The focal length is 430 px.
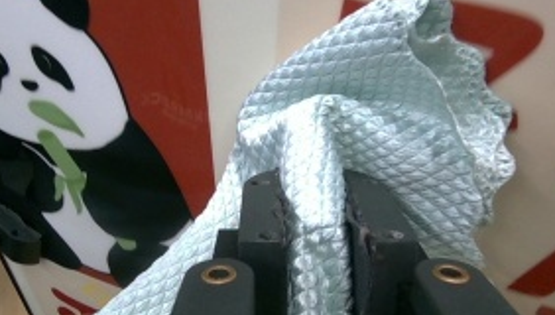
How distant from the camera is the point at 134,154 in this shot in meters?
0.151

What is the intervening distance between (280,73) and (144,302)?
5.7cm

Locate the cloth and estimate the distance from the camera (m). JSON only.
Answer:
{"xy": [370, 146], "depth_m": 0.091}

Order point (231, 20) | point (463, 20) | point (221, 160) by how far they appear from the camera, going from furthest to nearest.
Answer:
1. point (221, 160)
2. point (231, 20)
3. point (463, 20)

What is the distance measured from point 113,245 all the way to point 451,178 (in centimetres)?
15.0

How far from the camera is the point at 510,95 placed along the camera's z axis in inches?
3.49

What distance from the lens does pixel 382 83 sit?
0.279ft

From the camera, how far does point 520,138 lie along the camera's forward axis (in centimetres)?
8.8

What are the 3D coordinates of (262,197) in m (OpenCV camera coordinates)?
(-0.003, 0.008, 0.086)

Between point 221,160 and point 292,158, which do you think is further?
point 221,160

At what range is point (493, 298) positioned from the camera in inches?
2.48

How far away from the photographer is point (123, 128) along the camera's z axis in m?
0.147

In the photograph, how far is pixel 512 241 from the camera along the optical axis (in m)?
0.109

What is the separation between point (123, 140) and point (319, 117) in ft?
0.287

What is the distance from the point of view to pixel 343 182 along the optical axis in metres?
0.091

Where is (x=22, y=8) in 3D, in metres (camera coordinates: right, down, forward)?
(-0.083, -0.049, 0.142)

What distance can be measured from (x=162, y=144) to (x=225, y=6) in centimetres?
5.3

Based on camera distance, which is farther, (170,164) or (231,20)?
(170,164)
